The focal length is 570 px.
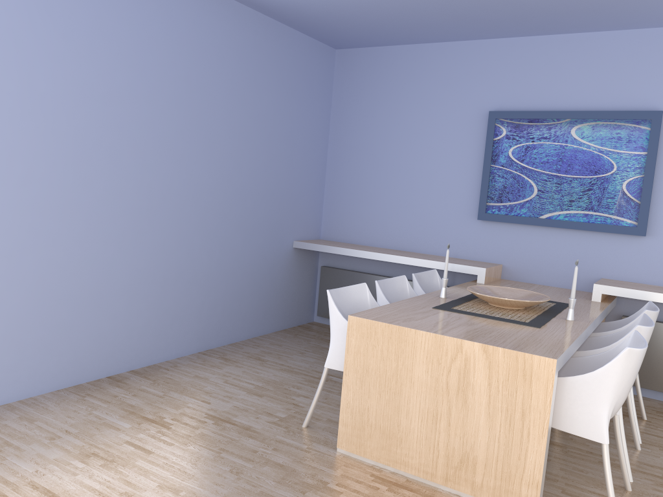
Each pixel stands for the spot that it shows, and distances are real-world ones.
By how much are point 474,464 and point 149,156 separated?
2749 millimetres

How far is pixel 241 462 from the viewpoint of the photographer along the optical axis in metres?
2.76

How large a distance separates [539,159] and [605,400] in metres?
2.55

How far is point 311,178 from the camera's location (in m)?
5.49

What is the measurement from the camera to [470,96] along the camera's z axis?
489 cm

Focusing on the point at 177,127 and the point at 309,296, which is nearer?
the point at 177,127

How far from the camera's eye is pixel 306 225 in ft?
18.1

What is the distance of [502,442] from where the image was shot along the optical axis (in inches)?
98.7

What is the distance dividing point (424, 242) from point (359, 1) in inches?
83.0

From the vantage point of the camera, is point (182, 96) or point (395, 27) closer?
point (182, 96)

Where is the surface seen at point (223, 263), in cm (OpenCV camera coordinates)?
(-86, 12, 458)

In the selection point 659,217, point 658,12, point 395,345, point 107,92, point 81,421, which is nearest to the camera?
point 395,345

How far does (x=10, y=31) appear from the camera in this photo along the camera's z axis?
9.78 ft

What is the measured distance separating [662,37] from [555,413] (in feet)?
10.1

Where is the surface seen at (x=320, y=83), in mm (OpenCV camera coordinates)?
(-101, -1556, 5421)

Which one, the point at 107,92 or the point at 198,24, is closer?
the point at 107,92

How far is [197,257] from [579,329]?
268cm

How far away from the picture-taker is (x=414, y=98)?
203 inches

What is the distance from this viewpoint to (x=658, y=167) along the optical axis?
4.18 m

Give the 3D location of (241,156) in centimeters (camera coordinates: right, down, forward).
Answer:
(-72, -73, 460)

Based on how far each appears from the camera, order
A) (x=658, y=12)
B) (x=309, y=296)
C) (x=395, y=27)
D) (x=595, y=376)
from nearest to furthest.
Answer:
1. (x=595, y=376)
2. (x=658, y=12)
3. (x=395, y=27)
4. (x=309, y=296)

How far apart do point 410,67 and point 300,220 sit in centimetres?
171

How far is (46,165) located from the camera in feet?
10.6
